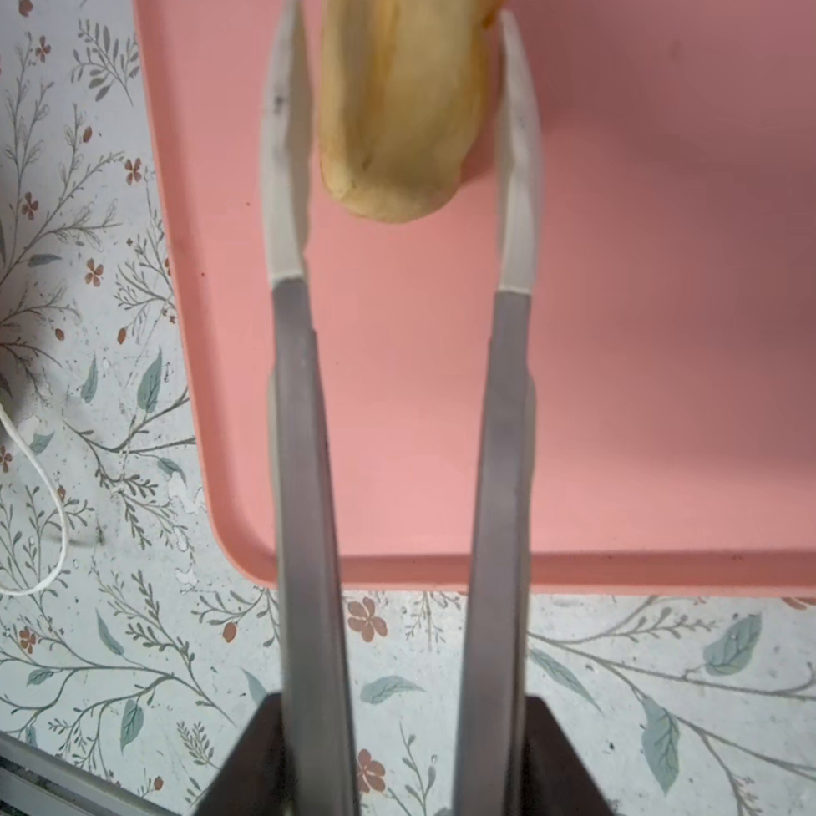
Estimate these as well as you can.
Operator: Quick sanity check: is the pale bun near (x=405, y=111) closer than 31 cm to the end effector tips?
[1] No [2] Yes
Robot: [2] Yes
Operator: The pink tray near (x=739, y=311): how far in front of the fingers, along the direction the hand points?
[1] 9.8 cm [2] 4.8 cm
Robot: [1] 9.8 cm
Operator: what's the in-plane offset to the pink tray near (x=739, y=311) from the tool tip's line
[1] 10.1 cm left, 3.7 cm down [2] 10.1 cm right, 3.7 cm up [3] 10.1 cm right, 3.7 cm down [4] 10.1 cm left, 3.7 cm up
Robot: [2] 10.1 cm right, 3.7 cm up
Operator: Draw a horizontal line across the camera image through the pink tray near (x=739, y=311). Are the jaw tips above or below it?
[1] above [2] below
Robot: [2] below
